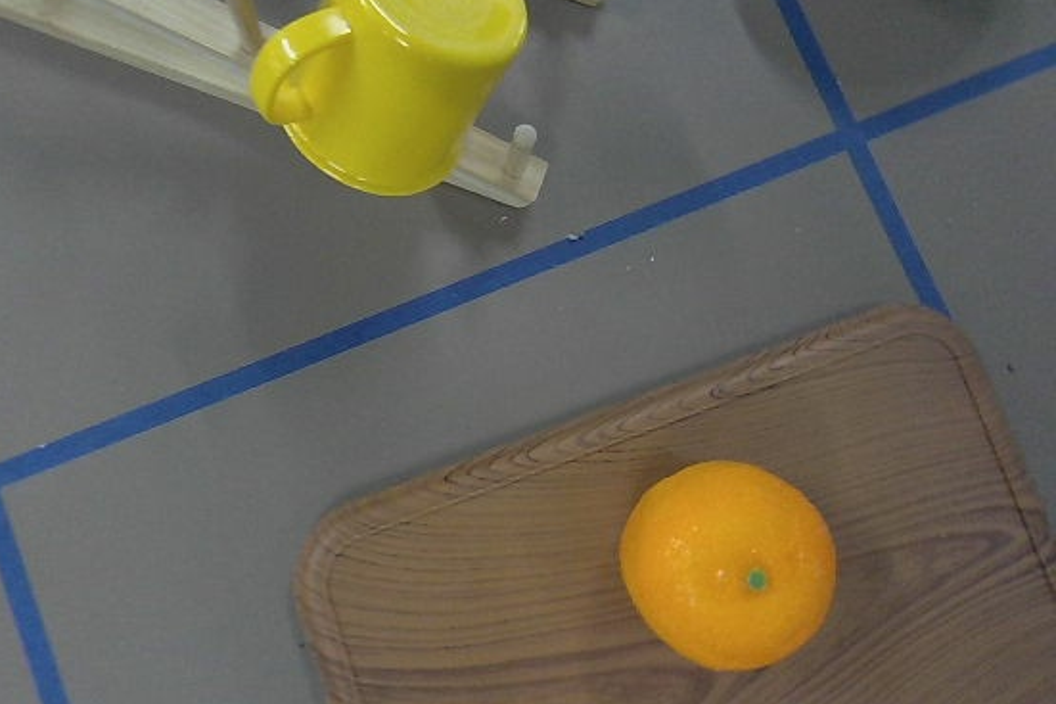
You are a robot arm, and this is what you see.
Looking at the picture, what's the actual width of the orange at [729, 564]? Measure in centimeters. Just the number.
7.3
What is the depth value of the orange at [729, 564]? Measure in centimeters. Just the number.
30.5
